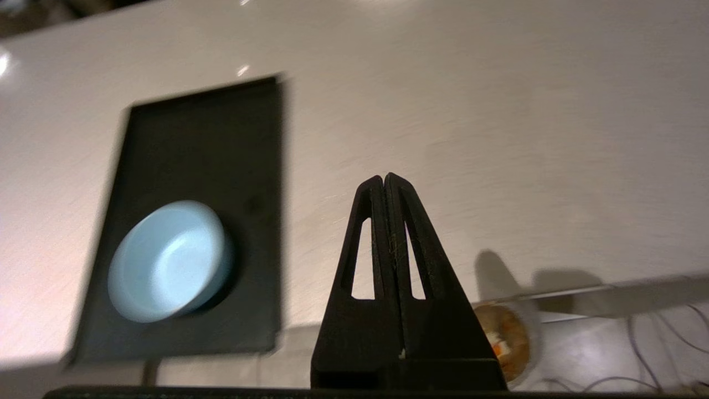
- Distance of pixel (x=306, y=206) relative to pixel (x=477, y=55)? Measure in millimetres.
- 301 mm
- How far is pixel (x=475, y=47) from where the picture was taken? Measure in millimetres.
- 474 mm
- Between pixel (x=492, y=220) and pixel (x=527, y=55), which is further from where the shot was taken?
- pixel (x=527, y=55)
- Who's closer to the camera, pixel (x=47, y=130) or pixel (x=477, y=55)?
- pixel (x=477, y=55)
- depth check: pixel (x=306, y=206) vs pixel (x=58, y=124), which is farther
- pixel (x=58, y=124)
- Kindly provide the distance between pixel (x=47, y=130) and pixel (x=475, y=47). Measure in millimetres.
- 681 mm
